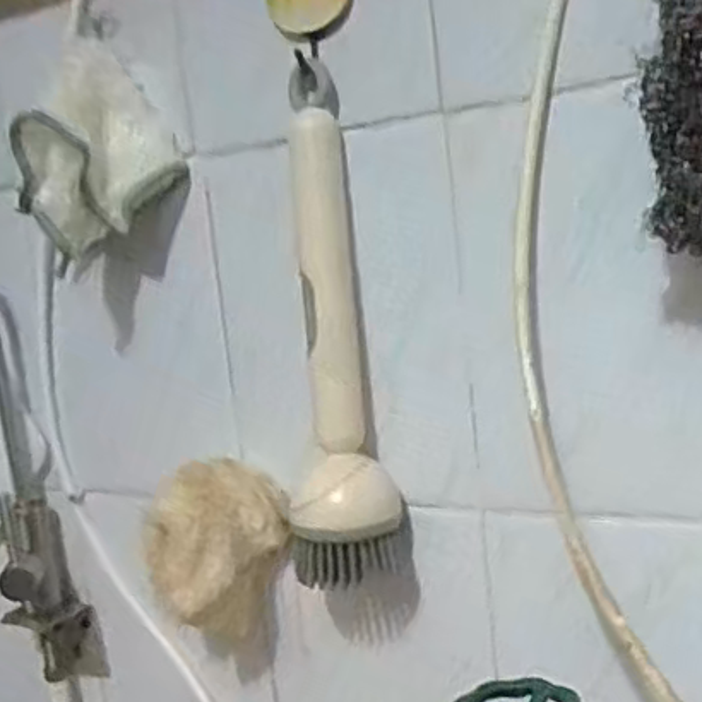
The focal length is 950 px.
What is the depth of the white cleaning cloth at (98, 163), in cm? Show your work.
Opposite edges: (19, 211), (142, 92)
True size across the view ~ 9.7 cm
Size in the image = sqrt((142 - 19)**2 + (211 - 92)**2) = 171 px
Depth = focal length * true size / size in the image = 950 * 9.7 / 171 = 53.9 cm
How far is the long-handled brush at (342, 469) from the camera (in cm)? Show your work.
Opposite edges: (319, 57), (319, 586)
True size across the view ~ 27.2 cm
Size in the image = 586 - 57 = 529 px
Depth = focal length * true size / size in the image = 950 * 27.2 / 529 = 48.8 cm
